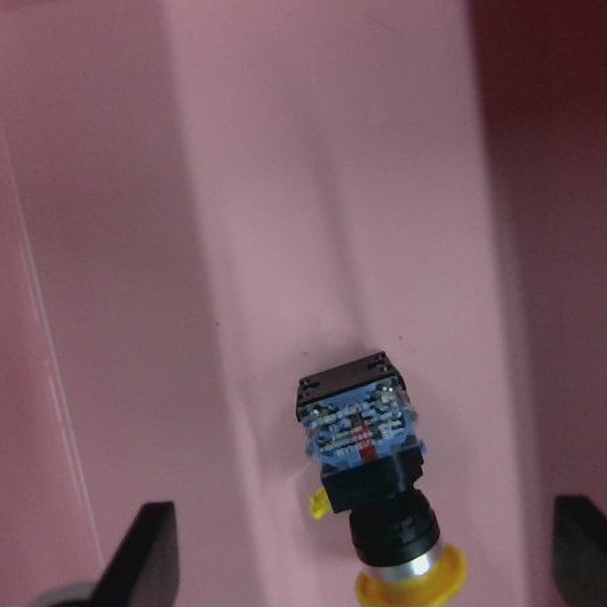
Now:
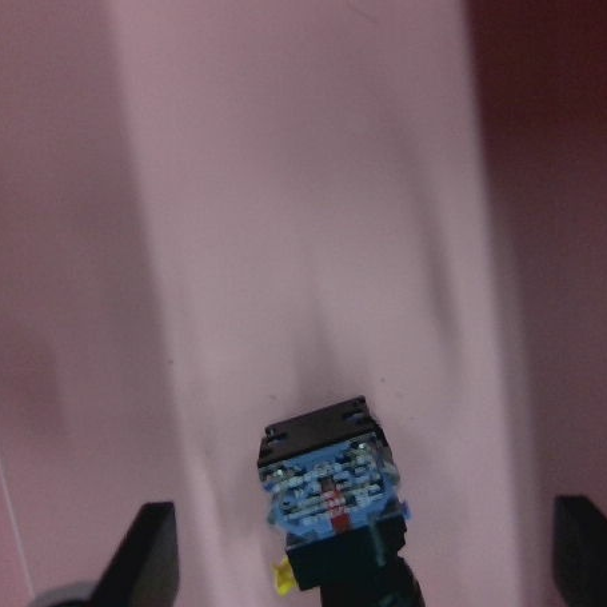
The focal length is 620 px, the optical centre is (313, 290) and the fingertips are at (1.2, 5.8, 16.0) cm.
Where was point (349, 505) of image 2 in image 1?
[375, 438]
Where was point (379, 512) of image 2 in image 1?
[400, 445]
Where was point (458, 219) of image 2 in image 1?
[464, 201]
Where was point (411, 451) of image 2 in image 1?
[425, 397]
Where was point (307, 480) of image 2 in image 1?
[339, 417]
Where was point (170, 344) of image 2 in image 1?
[216, 309]
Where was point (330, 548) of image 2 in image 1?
[358, 476]
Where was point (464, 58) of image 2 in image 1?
[469, 59]
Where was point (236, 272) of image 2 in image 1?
[274, 246]
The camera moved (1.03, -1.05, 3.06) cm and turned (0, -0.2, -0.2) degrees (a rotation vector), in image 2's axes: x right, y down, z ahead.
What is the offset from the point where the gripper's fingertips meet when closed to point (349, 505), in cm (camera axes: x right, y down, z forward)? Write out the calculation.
In image 1: (375, 438)
Lens distortion: small
Without the rotation = (375, 438) rotated by (0, 0.2, 0.2) degrees = (377, 438)
Shift in y = 438 - 505 = -67 px
Pixels from centre = 438 - 290 = 148 px
Depth = (focal length * move down - pixels from centre * move ahead) / shift = (620 * (-1.05) - 148 * 3.06) / (-67) = (-651 - 452.88) / (-67) = -1103.88 / (-67) = 16.5 cm
Right of the camera = (x - centre x) * depth / focal length = (349 - 313) * 16.5 / 620 = 1.0 cm
Down from the camera = (y - centre y) * depth / focal length = (505 - 290) * 16.5 / 620 = 5.7 cm
From the fingertips = (right, down, depth) - fingertips = (1.0, 5.7, 16.5) - (1.2, 5.8, 16.0) = (-0.2, -0.1, 0.5) cm
Between the fingers? yes
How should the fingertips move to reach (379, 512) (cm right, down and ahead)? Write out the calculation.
In image 1: (400, 445)
Lens distortion: small
Without the rotation = (400, 445) rotated by (0, 0.2, 0.2) degrees = (402, 445)
Shift in y = 445 - 512 = -67 px
Pixels from centre = 445 - 290 = 155 px
Depth = (focal length * move down - pixels from centre * move ahead) / shift = (620 * (-1.05) - 155 * 3.06) / (-67) = (-651 - 474.3) / (-67) = -1125.3 / (-67) = 16.8 cm
Right of the camera = (x - centre x) * depth / focal length = (379 - 313) * 16.8 / 620 = 1.8 cm
Down from the camera = (y - centre y) * depth / focal length = (512 - 290) * 16.8 / 620 = 6.0 cm
From the fingertips = (right, down, depth) - fingertips = (1.8, 6.0, 16.8) - (1.2, 5.8, 16.0) = (0.6, 0.2, 0.8) cm
Between the fingers? maybe
